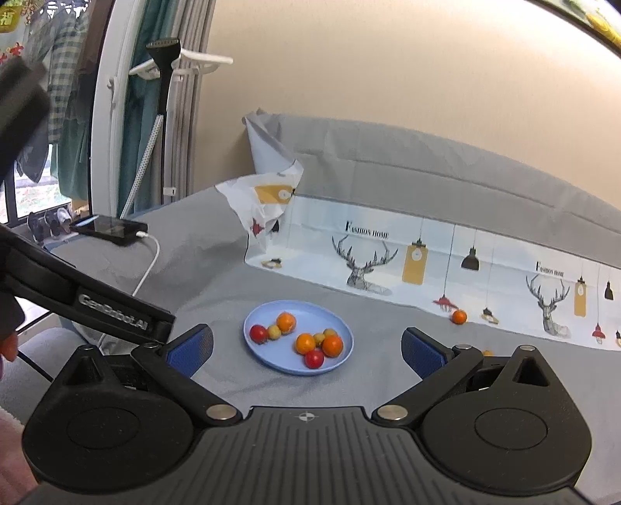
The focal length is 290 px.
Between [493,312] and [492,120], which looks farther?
[492,120]

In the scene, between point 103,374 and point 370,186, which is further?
point 370,186

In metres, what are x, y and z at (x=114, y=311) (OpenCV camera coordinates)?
(-0.093, 0.025, 0.116)

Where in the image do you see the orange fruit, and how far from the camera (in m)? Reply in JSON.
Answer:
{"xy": [459, 316], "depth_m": 0.619}

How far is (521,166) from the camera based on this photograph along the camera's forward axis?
26.67 inches

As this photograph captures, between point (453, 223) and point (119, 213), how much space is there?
47.60 inches

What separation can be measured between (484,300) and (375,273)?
33.4 centimetres

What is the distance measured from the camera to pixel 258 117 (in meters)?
0.869

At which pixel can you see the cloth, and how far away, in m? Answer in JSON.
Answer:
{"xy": [427, 268], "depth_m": 0.773}

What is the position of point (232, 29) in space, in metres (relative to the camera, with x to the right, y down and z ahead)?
(-0.319, -0.969, 0.904)

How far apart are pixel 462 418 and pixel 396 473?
0.072ft

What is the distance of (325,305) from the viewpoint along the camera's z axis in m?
0.641

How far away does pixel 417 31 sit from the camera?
728 mm

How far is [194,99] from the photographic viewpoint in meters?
1.016

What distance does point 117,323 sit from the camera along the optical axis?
0.386 ft

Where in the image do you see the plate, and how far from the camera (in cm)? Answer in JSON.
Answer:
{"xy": [264, 357], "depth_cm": 43.3}

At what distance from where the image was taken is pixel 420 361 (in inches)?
4.31

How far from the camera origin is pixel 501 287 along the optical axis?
2.328 ft

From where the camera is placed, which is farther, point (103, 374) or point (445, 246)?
point (445, 246)

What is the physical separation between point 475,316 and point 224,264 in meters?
0.647
